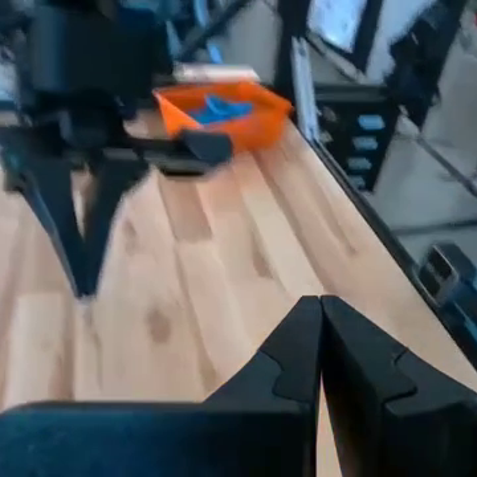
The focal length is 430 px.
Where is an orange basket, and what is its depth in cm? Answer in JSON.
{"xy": [256, 130], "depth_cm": 57.4}
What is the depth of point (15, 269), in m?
0.38
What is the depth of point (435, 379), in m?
0.06
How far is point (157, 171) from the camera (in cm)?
52.1
